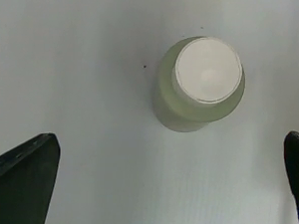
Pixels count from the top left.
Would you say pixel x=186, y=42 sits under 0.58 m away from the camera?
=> Yes
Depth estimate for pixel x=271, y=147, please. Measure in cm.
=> 42.0 cm
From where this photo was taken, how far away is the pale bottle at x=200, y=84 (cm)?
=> 26.8 cm
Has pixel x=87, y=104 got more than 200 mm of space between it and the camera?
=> Yes
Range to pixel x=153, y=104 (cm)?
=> 41.9 cm
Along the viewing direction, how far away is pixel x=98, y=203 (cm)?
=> 40.8 cm
